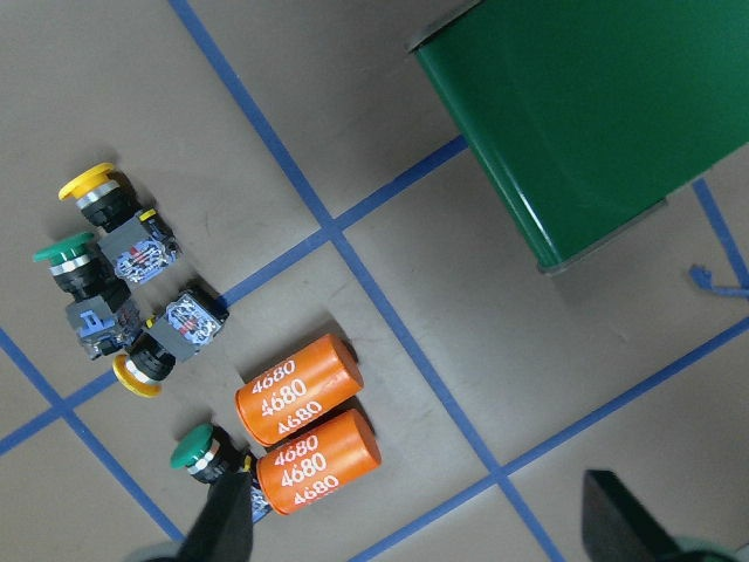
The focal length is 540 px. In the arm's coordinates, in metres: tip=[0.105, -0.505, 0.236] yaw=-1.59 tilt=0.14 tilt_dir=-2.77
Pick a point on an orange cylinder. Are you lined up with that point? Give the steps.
Orange cylinder: pixel (321, 375)
Where the gripper would land: (376, 285)
Error right in the image ≈ -0.040 m
Error up in the image ≈ -0.050 m
Image right, in the arm's axes = (cos(yaw), sin(yaw)) = (cos(-1.59), sin(-1.59)) = (-0.019, -1.000)
Image up, in the arm's axes = (-sin(yaw), cos(yaw)) = (1.000, -0.019)
Move = error right * image right + error up * image up = -0.040 * (-0.019, -1.000) + (-0.050) * (1.000, -0.019) = (-0.049, 0.041) m
New position = tip + move = (0.105, -0.505) + (-0.049, 0.041) = (0.056, -0.464) m
Length of the move = sqrt((-0.049)^2 + 0.041^2) = 0.064 m
Lined up (within 0.02 m)? 0.064 >= 0.02, so no
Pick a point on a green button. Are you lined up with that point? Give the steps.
Green button: pixel (193, 447)
Where the gripper would land: (376, 285)
Error right in the image ≈ -0.133 m
Error up in the image ≈ -0.108 m
Image right, in the arm's axes = (cos(yaw), sin(yaw)) = (cos(-1.59), sin(-1.59)) = (-0.019, -1.000)
Image up, in the arm's axes = (-sin(yaw), cos(yaw)) = (1.000, -0.019)
Move = error right * image right + error up * image up = -0.133 * (-0.019, -1.000) + (-0.108) * (1.000, -0.019) = (-0.105, 0.135) m
New position = tip + move = (0.105, -0.505) + (-0.105, 0.135) = (0.000, -0.370) m
Length of the move = sqrt((-0.105)^2 + 0.135^2) = 0.171 m
Lined up (within 0.02 m)? 0.171 >= 0.02, so no
